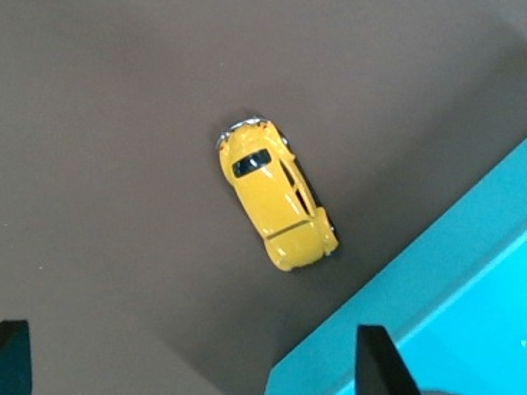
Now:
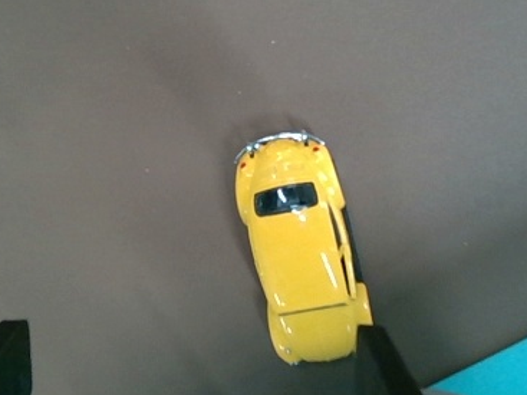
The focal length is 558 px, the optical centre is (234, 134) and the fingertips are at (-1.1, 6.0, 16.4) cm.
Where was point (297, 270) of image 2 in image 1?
[271, 207]
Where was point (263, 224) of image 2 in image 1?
[242, 182]
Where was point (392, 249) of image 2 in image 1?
[335, 179]
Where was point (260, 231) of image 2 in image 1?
[242, 188]
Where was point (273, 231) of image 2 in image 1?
[250, 185]
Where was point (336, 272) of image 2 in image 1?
[295, 202]
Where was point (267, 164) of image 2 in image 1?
[236, 144]
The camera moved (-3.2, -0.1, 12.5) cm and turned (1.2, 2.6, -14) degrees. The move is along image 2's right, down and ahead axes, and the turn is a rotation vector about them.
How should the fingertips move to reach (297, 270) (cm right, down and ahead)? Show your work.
Match in image 1: (271, 207)
Lens distortion: small
Without the rotation = (271, 207) rotated by (-1.2, -2.6, 14) degrees = (226, 222)
Parallax in x = 226 − 297 = -71 px
Pixels from centre = 226 − 234 = -8 px
Depth = (focal length × move right − pixels from centre × move ahead) / parallax = (558 × (-3.2) − (-8) × 12.5) / (-71) = (-1785.6 − (-100)) / (-71) = -1685.6 / (-71) = 23.7 cm
Right of the camera = (x − centre x) × depth / focal length = (297 − 234) × 23.7 / 558 = 2.7 cm
Down from the camera = (y − centre y) × depth / focal length = (270 − 134) × 23.7 / 558 = 5.8 cm
Offset = (right, down, depth) − fingertips = (2.7, 5.8, 23.7) − (-1.1, 6.0, 16.4) = (3.8, -0.2, 7.3) cm
Between the fingers? no
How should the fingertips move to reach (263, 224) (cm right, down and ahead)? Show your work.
Match in image 1: (242, 182)
Lens distortion: small
Without the rotation = (242, 182) rotated by (-1.2, -2.6, 14) degrees = (204, 191)
Parallax in x = 204 − 263 = -59 px
Pixels from centre = 204 − 234 = -30 px
Depth = (focal length × move right − pixels from centre × move ahead) / parallax = (558 × (-3.2) − (-30) × 12.5) / (-59) = (-1785.6 − (-375)) / (-59) = -1410.6 / (-59) = 23.9 cm
Right of the camera = (x − centre x) × depth / focal length = (263 − 234) × 23.9 / 558 = 1.2 cm
Down from the camera = (y − centre y) × depth / focal length = (224 − 134) × 23.9 / 558 = 3.9 cm
Offset = (right, down, depth) − fingertips = (1.2, 3.9, 23.9) − (-1.1, 6.0, 16.4) = (2.3, -2.1, 7.5) cm
Between the fingers? no
